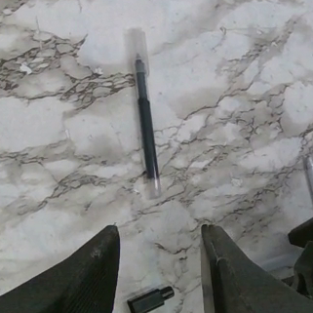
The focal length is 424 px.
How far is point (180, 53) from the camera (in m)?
0.371
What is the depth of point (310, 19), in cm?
44.5
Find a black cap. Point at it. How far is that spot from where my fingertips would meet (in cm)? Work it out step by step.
Where the fingertips would meet: at (159, 234), depth ≈ 14.9 cm
Black cap: at (150, 301), depth ≈ 30.5 cm
Forward = object depth - fingertip depth = 30.5 - 14.9 = 15.6 cm
Right of the fingertips ≈ -1.4 cm
Down from the fingertips ≈ 6.8 cm
Straight-line distance = √(forward² + right² + down²) = √(15.6² + (-1.4)² + 6.8²) = 17.1 cm
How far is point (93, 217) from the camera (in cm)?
31.1
